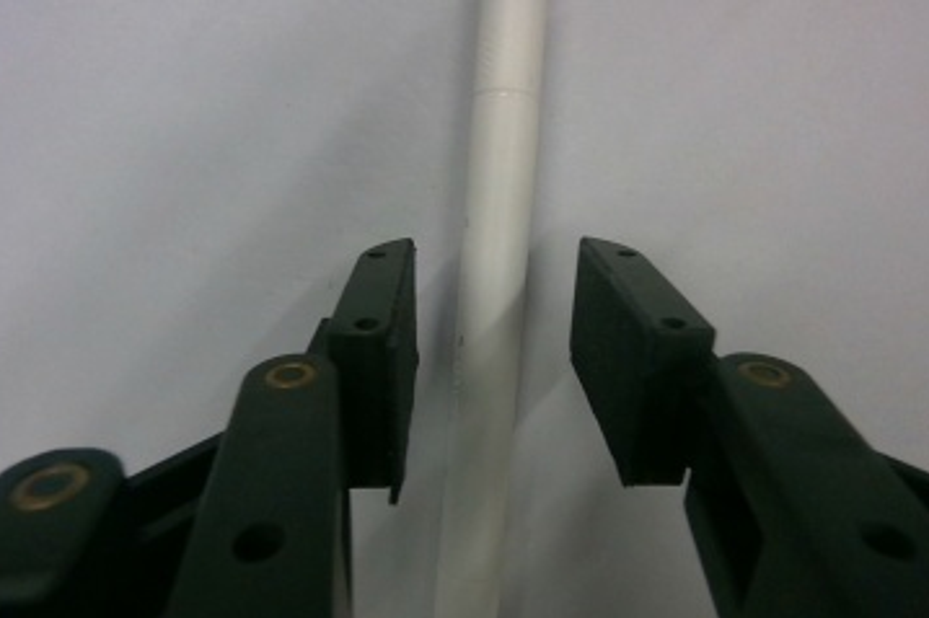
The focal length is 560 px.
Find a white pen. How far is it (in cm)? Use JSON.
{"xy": [495, 259], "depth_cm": 10.9}
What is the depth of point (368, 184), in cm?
12.1
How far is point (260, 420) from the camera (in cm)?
6.5
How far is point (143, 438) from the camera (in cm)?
12.4
